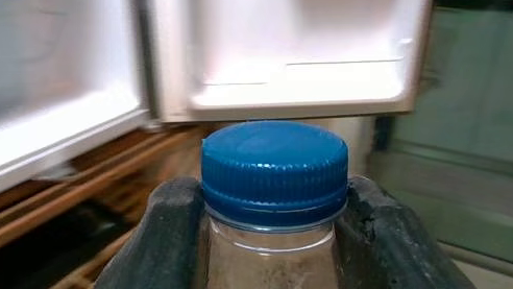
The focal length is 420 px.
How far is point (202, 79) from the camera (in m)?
0.576
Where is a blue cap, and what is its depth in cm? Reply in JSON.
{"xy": [275, 171], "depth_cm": 7.2}
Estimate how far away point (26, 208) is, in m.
0.470
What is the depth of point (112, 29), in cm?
60.4
